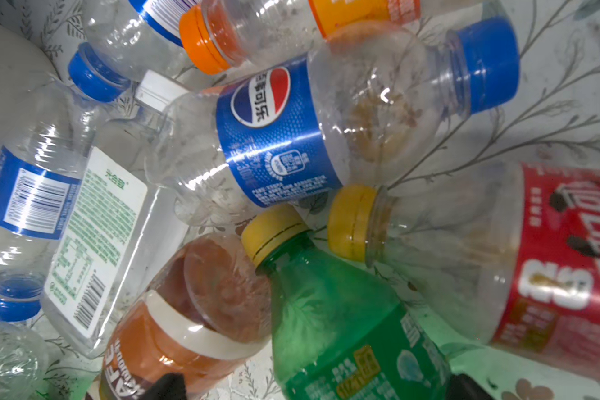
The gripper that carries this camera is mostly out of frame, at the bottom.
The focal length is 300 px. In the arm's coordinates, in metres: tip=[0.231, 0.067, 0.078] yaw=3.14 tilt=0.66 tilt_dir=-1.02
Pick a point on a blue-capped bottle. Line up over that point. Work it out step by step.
Blue-capped bottle: at (60, 114)
Spot straight below the gripper: (317, 384)
Offset right in the image ≈ -0.170 m
Offset up in the image ≈ 0.116 m
Image right, in the arm's axes = (cos(yaw), sin(yaw)) = (cos(3.14), sin(3.14)) = (-1.000, 0.002)
Image up, in the arm's axes = (-sin(yaw), cos(yaw)) = (-0.002, -1.000)
Move = offset right × image right + offset up × image up = -0.170 × (-1.000, 0.002) + 0.116 × (-0.002, -1.000) = (0.170, -0.116) m
New position = tip + move = (0.231, 0.067) + (0.170, -0.116) = (0.401, -0.049) m
Length of the move = √(0.170² + (-0.116)²) = 0.206 m
Already lined up (within 0.02 m)? 0.206 ≥ 0.02, so no
